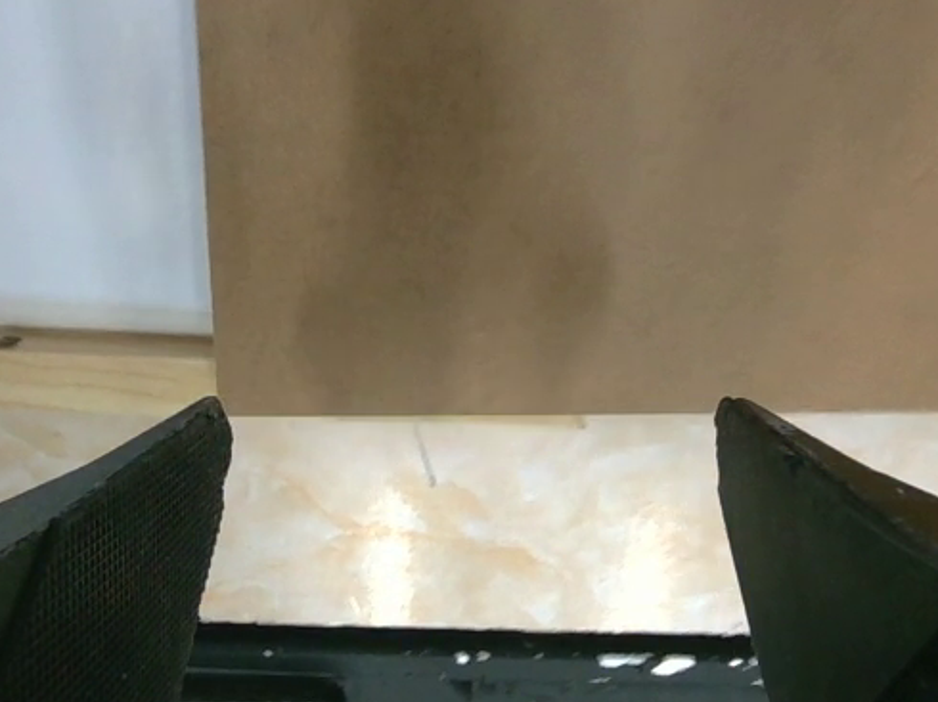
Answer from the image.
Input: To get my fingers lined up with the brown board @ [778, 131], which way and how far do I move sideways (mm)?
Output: Should be 65 mm to the right.
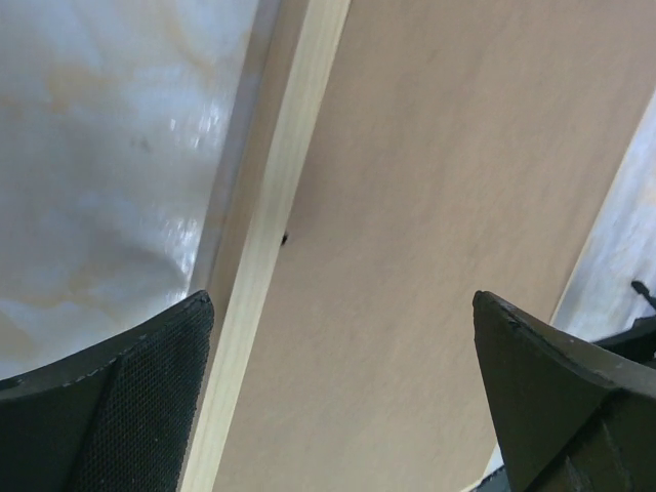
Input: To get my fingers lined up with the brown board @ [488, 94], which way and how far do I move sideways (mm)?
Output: Should be 74 mm to the right.
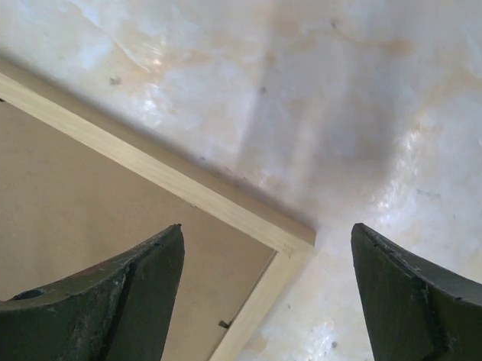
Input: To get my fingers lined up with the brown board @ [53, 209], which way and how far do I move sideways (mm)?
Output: Should be 154 mm to the left.
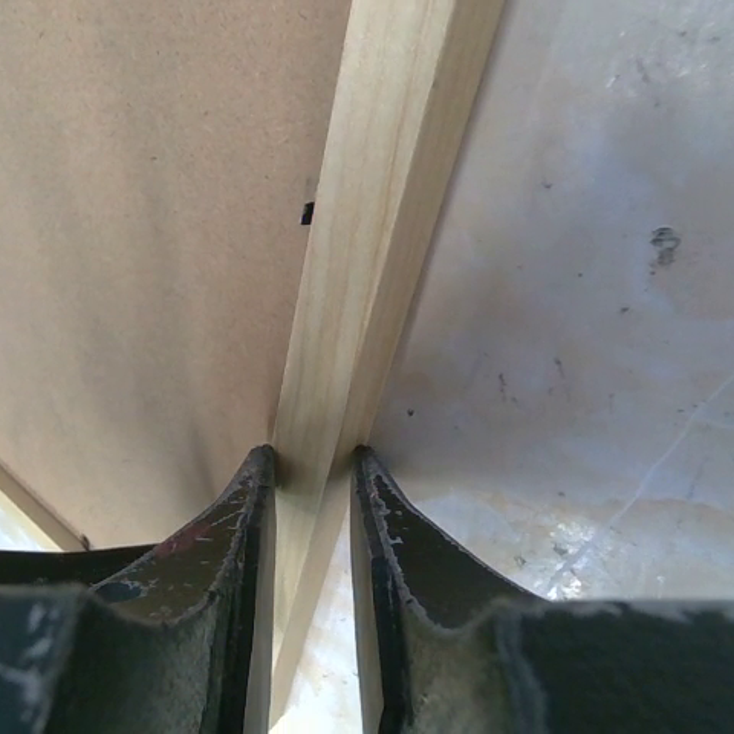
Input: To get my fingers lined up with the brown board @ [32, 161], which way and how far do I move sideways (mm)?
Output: Should be 76 mm to the left.
